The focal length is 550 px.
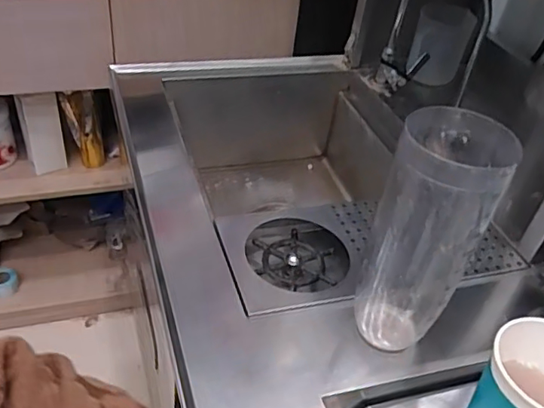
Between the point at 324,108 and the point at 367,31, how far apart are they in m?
0.155

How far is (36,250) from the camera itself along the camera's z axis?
151.4cm

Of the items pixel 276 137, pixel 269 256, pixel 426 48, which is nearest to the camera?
pixel 269 256

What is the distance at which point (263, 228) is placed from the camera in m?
0.674

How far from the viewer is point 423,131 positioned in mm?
439

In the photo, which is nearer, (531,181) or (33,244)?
(531,181)

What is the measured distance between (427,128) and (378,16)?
1.728 ft

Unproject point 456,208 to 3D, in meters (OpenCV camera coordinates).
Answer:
(0.134, 0.003, 0.406)

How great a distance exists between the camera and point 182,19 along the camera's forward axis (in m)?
1.037

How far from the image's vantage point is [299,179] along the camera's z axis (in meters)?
1.034

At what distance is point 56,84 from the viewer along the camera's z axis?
1.009 meters

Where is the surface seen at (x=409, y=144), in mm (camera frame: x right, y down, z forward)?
(99, -43, 403)

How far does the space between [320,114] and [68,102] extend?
523mm

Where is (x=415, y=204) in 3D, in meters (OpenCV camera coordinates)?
(0.108, 0.000, 0.420)

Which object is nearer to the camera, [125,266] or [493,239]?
[493,239]

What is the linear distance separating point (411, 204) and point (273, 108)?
1.939ft

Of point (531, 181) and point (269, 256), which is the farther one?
point (531, 181)

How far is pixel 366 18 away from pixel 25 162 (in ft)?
2.600

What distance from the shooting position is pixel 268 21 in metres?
1.061

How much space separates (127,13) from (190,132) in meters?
0.256

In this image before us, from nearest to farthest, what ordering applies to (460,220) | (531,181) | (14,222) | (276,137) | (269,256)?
(460,220) < (269,256) < (531,181) < (276,137) < (14,222)

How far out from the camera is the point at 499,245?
0.667 metres

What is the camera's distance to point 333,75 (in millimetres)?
983
